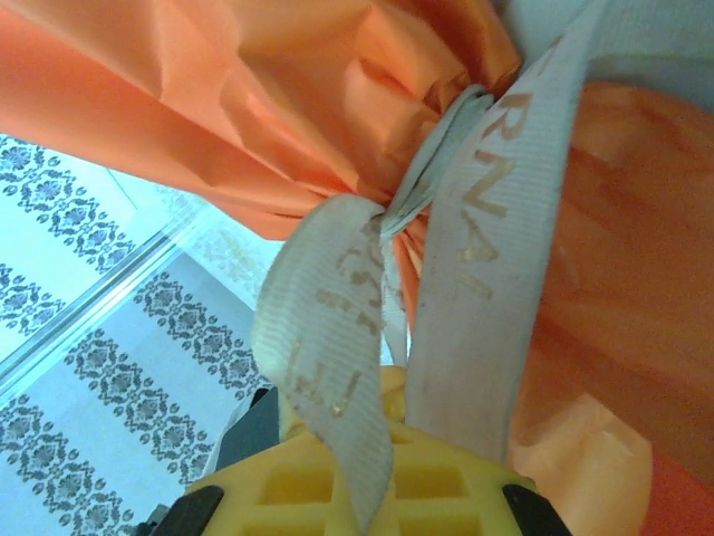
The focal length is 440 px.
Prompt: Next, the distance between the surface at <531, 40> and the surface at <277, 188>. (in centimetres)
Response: 5.8

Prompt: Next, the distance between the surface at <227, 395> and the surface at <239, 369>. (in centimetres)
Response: 4.4

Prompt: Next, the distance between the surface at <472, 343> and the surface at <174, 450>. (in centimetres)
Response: 66.6

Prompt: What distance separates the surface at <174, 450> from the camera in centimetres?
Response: 63.5

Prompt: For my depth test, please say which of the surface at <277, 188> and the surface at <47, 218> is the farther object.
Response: surface at <47, 218>

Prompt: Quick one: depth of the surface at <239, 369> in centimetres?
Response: 68.6

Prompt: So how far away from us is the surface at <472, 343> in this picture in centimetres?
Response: 8.8

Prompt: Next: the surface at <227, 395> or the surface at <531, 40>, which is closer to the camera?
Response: surface at <531, 40>

